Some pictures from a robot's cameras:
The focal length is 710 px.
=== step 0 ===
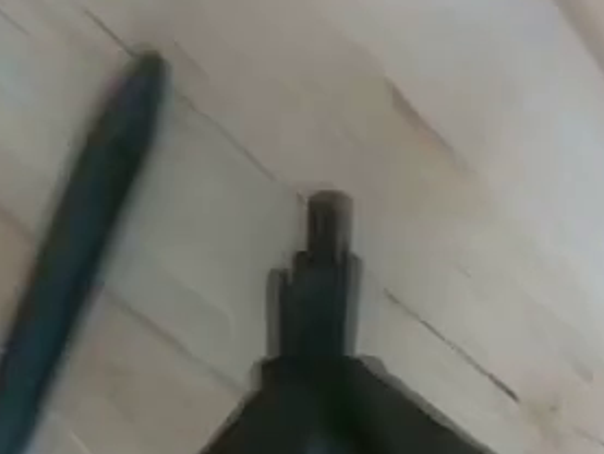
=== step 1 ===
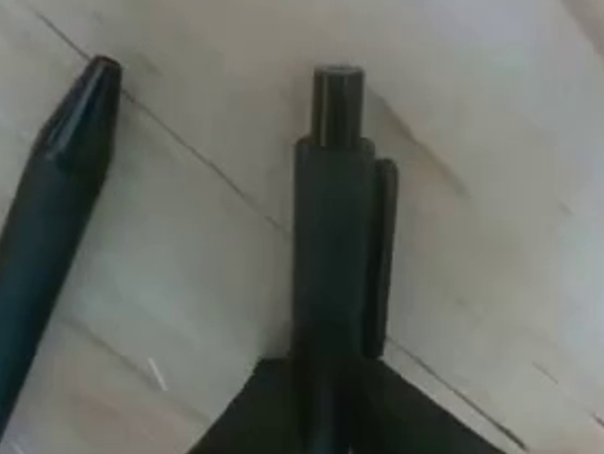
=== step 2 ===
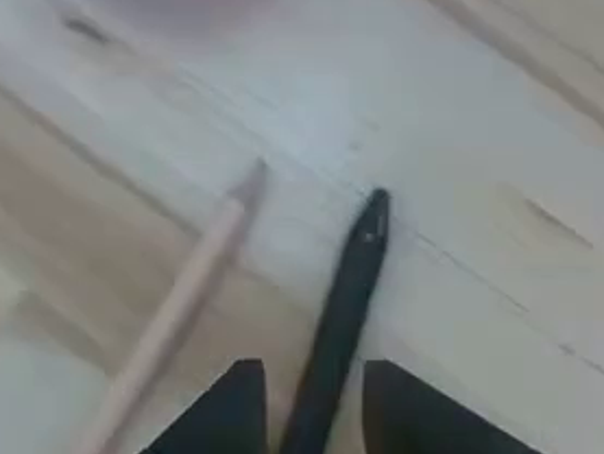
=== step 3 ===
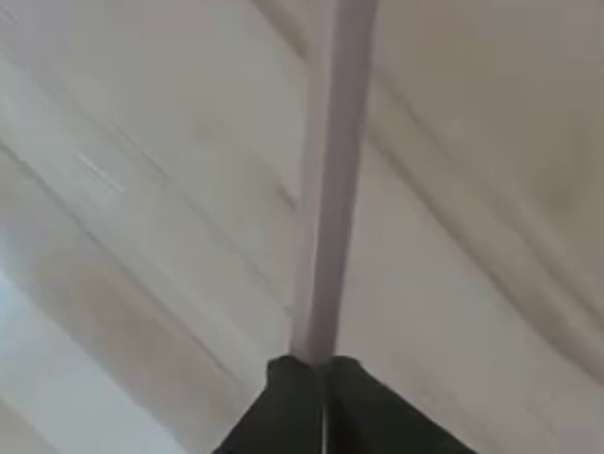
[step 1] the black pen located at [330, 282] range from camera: 90 millimeters.
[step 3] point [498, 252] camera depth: 170 millimeters.
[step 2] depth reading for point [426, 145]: 174 millimeters.
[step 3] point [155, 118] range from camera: 176 millimeters.
